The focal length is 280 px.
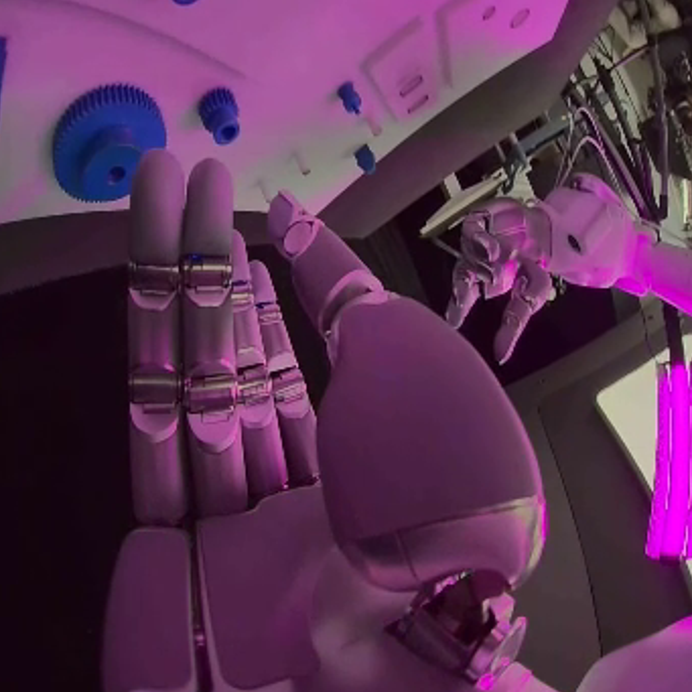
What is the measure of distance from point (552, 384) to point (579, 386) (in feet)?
1.025

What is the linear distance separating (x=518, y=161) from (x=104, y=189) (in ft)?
5.128

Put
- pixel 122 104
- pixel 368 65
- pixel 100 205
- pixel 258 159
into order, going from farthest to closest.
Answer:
pixel 258 159 → pixel 368 65 → pixel 100 205 → pixel 122 104

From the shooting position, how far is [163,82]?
0.091 m

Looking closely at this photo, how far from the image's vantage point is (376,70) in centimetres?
16.1

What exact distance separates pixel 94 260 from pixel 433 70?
32.8 cm

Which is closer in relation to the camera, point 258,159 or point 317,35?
point 317,35

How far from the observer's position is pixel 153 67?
0.265 feet

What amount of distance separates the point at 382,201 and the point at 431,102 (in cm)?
29.6

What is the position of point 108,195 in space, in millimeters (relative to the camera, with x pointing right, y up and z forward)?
(-125, 62, 101)

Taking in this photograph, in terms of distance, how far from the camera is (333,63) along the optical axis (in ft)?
0.481

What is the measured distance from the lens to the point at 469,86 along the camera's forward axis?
0.247 meters

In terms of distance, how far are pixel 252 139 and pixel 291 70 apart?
0.183 ft

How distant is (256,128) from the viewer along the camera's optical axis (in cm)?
16.6

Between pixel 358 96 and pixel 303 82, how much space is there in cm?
4.8

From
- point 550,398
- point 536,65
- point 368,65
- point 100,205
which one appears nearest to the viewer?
point 100,205

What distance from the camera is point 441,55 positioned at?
0.175 meters

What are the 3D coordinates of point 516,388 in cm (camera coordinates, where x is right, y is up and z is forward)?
(191.7, -40.3, 273.0)

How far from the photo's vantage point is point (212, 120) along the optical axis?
0.119 m

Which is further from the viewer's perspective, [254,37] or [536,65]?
[536,65]

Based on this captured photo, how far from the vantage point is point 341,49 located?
0.453 ft

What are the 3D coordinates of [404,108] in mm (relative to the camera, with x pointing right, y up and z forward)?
(61, 189, 229)

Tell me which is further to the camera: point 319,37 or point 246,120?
point 246,120
